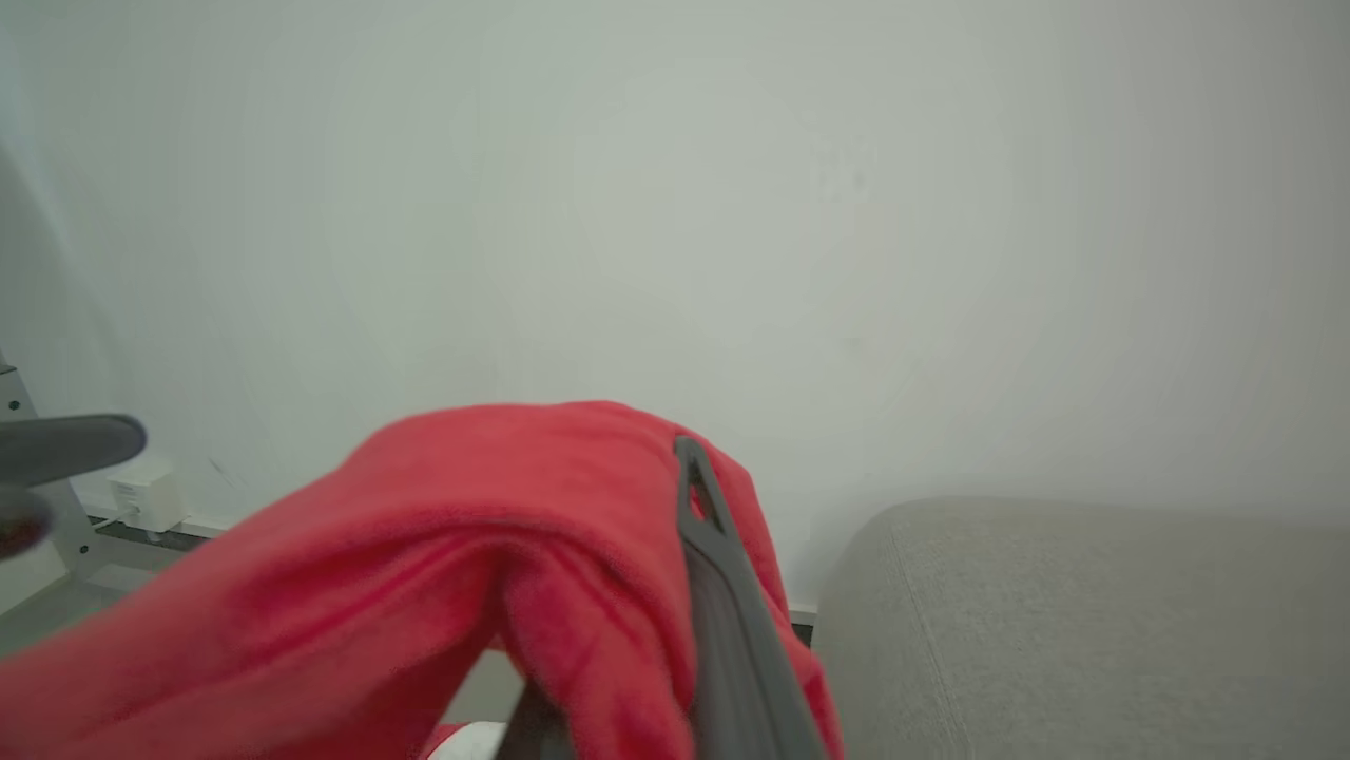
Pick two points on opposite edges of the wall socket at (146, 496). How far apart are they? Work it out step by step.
Real size ≈ 9.9 cm
Endpoints: (116, 505), (178, 487)
Apparent size = √((178 - 116)² + (505 - 487)²) = 65 px
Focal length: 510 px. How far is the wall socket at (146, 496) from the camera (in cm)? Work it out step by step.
Depth = focal length · real size / apparent size = 510 · 9.9 / 65 = 77.7 cm
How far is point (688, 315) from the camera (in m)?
0.563
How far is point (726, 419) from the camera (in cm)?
60.7
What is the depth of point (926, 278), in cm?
50.8
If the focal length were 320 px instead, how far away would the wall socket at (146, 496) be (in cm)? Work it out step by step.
Depth = focal length · real size / apparent size = 320 · 9.9 / 65 = 48.7 cm
